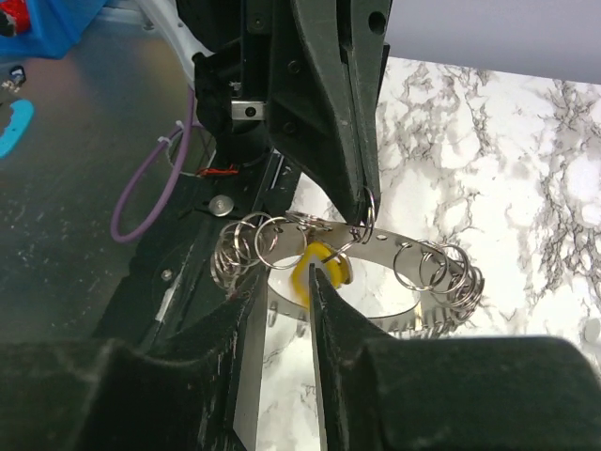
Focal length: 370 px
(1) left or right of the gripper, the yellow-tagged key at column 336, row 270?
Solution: right
